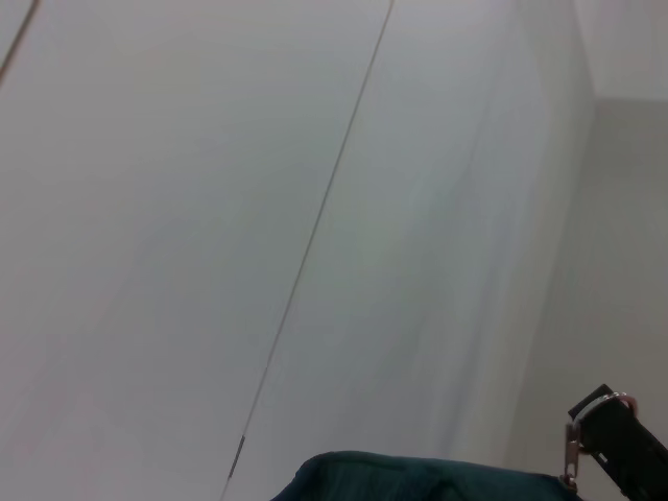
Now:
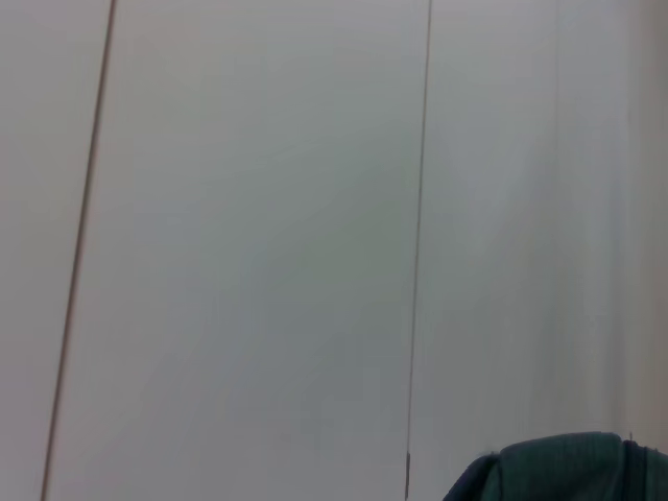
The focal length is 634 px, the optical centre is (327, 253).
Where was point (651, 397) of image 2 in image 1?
[482, 445]
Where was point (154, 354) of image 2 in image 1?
[16, 263]
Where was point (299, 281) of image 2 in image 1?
[184, 238]
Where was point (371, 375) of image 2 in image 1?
[229, 348]
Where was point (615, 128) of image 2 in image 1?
[515, 196]
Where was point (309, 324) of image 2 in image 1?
[183, 282]
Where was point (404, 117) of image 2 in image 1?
[329, 120]
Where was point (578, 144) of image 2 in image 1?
[479, 199]
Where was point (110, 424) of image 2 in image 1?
out of view
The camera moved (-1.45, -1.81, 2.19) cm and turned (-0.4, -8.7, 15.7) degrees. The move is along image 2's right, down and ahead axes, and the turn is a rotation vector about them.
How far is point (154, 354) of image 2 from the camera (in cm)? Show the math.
In image 1: (16, 263)
Lens distortion: small
Without the rotation = (16, 263) rotated by (0.4, 8.7, -15.7) degrees = (140, 324)
Disparity in y = 324 - 354 = -30 px
Pixels from centre = 324 - 253 = 71 px
Depth = (focal length · move down - pixels from centre · move ahead) / disparity = (634 · (-1.81) - 71 · 2.19) / (-30) = (-1147.54 - 155.49) / (-30) = -1303.03 / (-30) = 43.4 cm
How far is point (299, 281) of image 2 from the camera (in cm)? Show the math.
In image 1: (184, 238)
Lens distortion: small
Without the rotation = (184, 238) rotated by (0.4, 8.7, -15.7) degrees = (282, 259)
Disparity in y = 259 - 281 = -22 px
Pixels from centre = 259 - 253 = 6 px
Depth = (focal length · move down - pixels from centre · move ahead) / disparity = (634 · (-1.81) - 6 · 2.19) / (-22) = (-1147.54 - 13.14) / (-22) = -1160.68 / (-22) = 52.8 cm
